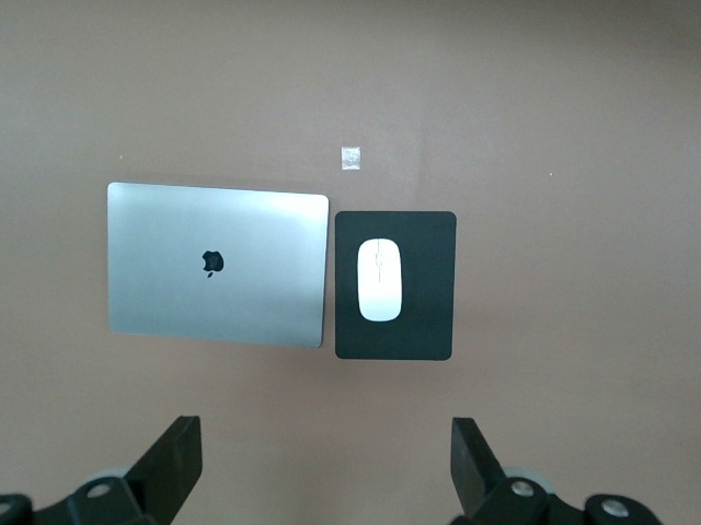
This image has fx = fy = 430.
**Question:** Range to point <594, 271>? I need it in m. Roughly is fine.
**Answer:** 0.57 meters.

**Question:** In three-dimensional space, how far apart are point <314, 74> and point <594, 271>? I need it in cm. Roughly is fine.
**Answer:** 46 centimeters.

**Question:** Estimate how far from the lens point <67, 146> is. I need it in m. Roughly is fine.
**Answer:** 0.58 meters.

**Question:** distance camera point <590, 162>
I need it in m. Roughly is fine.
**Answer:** 0.55 meters.

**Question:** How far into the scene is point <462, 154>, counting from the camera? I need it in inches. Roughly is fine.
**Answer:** 22 inches.

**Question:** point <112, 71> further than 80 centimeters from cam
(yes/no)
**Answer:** No.

